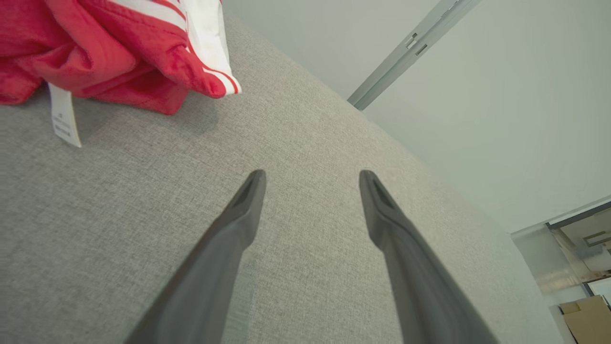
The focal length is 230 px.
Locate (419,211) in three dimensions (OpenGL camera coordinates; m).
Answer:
(0.158, -0.066, -0.319)

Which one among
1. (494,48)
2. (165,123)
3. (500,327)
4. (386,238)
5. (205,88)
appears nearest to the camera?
(386,238)

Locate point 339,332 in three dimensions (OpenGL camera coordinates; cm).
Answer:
(2.5, -12.3, -16.7)

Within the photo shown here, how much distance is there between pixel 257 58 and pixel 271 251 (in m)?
0.25

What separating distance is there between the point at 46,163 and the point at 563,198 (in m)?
1.40

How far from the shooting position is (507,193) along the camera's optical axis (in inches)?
35.40

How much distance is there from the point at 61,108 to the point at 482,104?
89.7 centimetres

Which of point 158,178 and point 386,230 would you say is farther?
point 158,178

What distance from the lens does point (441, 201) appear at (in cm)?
39.1

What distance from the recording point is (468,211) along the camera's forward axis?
18.05 inches

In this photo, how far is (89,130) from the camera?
0.469ft

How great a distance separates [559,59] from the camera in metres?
0.58

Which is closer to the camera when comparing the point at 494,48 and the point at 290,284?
the point at 290,284

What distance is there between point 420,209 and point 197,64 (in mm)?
319

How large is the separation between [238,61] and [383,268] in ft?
0.90

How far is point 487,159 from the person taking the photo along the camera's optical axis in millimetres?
817

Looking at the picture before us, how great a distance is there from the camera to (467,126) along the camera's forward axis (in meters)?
0.75

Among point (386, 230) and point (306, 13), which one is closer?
point (386, 230)

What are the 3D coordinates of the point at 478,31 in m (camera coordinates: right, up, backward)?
(0.446, 0.339, -0.577)

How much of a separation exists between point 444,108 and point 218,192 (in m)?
0.77

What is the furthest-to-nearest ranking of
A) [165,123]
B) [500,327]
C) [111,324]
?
1. [500,327]
2. [165,123]
3. [111,324]

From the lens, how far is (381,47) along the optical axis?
25.01 inches

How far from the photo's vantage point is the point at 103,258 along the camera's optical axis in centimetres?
11.7
